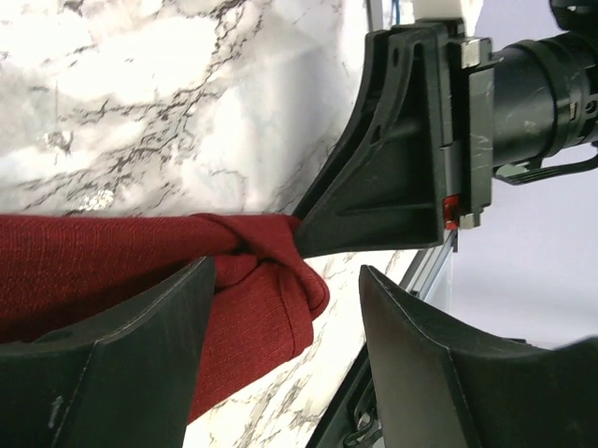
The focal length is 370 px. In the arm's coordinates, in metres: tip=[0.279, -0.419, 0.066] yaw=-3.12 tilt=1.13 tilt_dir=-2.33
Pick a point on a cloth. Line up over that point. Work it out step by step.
Cloth: at (67, 268)
Going straight down, the gripper lands at: (229, 263)
Offset right in the image ~ -0.065 m
Offset up in the image ~ 0.012 m
Image right, in the arm's axes = (cos(yaw), sin(yaw)) = (cos(-3.12), sin(-3.12)) = (-1.000, -0.022)
Image up, in the arm's axes = (-sin(yaw), cos(yaw)) = (0.022, -1.000)
Move = offset right * image right + offset up * image up = -0.065 * (-1.000, -0.022) + 0.012 * (0.022, -1.000) = (0.065, -0.011) m
Target = tip + move = (0.279, -0.419) + (0.065, -0.011) = (0.344, -0.430) m
Distance to move = sqrt(0.065**2 + (-0.011)**2) = 0.066 m
Already lined up (within 0.02 m)? 0.066 >= 0.02, so no
